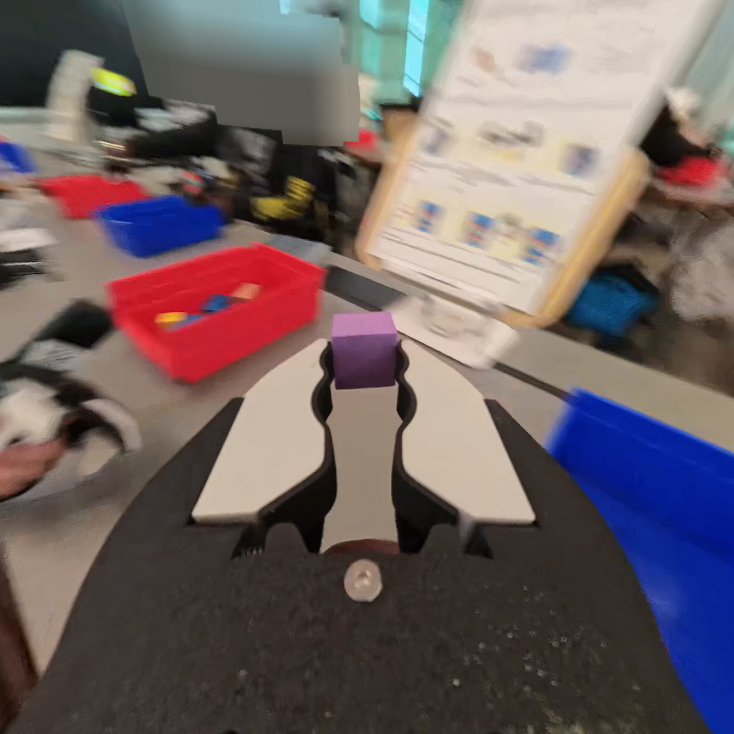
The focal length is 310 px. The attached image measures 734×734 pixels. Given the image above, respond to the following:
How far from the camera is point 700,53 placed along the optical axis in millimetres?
3460

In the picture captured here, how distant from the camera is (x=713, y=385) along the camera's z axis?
1.515 m

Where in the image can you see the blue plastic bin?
(651, 488)

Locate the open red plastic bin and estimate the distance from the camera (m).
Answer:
(214,317), 0.433 m

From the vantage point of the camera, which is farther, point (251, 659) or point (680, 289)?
point (680, 289)

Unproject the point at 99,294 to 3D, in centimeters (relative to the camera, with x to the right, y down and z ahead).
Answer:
(-62.2, -16.8, 71.5)

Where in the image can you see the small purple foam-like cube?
(364, 349)

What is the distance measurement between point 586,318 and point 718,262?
2.058ft

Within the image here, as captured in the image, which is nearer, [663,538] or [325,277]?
[663,538]

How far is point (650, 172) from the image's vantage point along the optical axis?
67.19 inches

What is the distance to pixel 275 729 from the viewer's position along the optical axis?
3.6cm

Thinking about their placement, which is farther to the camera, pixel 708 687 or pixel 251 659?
pixel 708 687

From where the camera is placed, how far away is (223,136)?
4.204ft

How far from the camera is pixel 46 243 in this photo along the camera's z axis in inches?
37.69

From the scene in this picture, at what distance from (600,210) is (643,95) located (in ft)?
0.401

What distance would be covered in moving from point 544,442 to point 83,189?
1641 mm

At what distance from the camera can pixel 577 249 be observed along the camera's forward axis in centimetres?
37.9

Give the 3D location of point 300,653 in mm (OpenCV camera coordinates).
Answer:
(-9, 39, 42)

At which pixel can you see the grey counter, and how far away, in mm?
(229, 384), 474 mm

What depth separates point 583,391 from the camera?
0.333 m

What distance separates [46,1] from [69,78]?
5.117 ft
